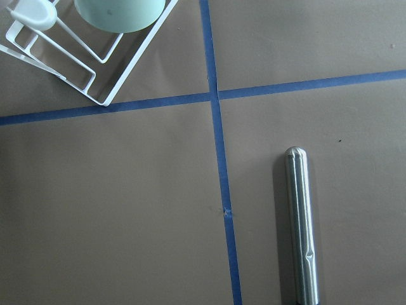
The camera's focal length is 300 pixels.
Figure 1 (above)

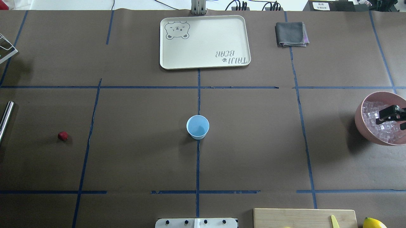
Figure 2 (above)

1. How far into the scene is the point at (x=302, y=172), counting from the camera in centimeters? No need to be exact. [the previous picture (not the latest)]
32 centimetres
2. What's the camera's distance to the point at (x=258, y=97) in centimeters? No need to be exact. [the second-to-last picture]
34 centimetres
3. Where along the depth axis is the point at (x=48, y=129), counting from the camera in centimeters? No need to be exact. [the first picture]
34 centimetres
